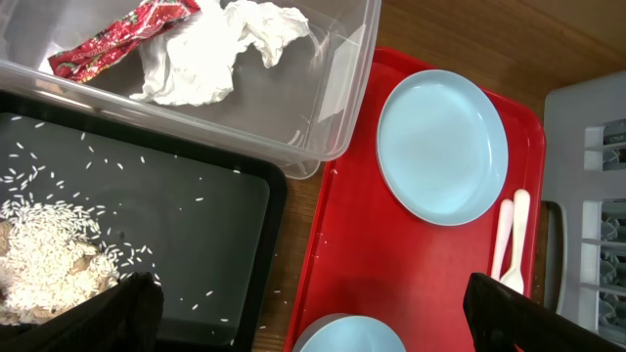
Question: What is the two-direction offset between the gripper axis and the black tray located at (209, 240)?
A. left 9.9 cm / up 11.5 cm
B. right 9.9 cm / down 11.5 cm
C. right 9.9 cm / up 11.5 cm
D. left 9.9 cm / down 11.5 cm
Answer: D. left 9.9 cm / down 11.5 cm

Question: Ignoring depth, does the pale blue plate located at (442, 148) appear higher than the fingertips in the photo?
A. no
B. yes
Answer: B. yes

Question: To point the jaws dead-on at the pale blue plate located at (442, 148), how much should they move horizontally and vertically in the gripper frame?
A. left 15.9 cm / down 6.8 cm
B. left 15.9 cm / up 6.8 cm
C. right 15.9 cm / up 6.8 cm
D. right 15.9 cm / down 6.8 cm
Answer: D. right 15.9 cm / down 6.8 cm

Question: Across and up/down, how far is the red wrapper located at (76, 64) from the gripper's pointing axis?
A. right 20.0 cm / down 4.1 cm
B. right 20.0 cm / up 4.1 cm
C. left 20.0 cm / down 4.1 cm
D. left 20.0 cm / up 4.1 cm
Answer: D. left 20.0 cm / up 4.1 cm

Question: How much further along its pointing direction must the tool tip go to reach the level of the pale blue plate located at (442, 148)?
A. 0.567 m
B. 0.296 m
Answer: B. 0.296 m

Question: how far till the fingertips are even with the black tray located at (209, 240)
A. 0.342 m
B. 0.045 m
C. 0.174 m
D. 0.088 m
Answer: C. 0.174 m

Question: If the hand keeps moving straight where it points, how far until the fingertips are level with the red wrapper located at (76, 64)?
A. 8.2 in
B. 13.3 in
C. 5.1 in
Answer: A. 8.2 in

